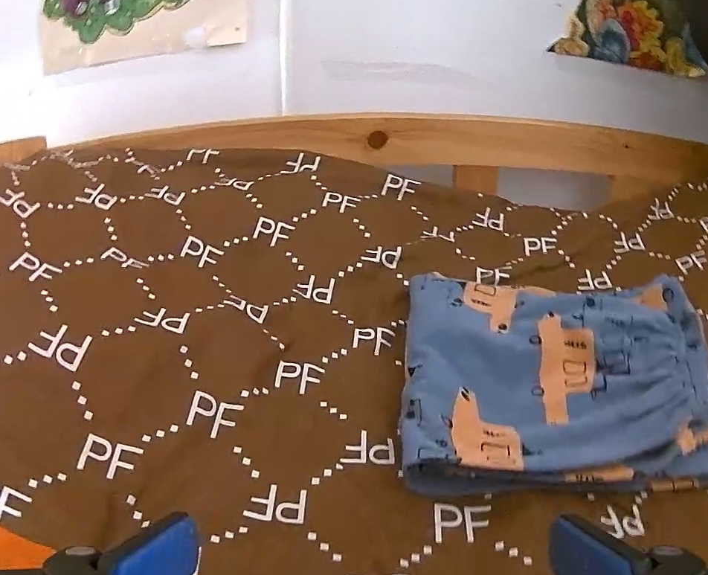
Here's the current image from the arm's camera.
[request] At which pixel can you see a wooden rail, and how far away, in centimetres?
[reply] (384, 140), 55 cm
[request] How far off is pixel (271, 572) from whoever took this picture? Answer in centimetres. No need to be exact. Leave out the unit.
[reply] 23
